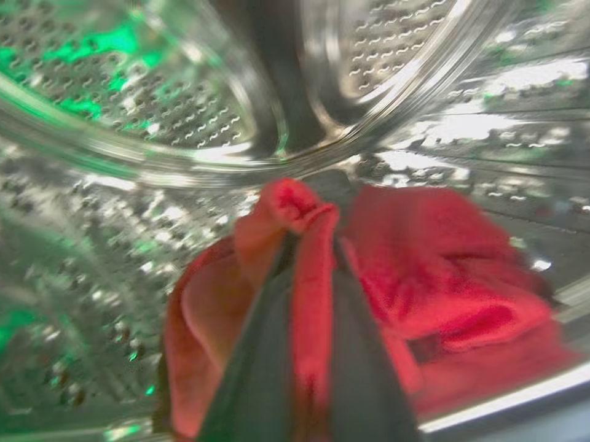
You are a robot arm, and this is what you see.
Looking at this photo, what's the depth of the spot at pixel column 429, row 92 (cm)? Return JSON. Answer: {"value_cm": 33}
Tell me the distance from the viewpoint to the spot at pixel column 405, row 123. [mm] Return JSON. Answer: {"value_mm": 353}
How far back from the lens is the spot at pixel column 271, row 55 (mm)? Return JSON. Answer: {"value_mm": 299}
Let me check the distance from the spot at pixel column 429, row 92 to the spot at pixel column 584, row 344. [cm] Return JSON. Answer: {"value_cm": 29}
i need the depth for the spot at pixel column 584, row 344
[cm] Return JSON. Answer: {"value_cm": 12}
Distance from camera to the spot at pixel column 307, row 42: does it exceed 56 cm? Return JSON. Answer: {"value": false}
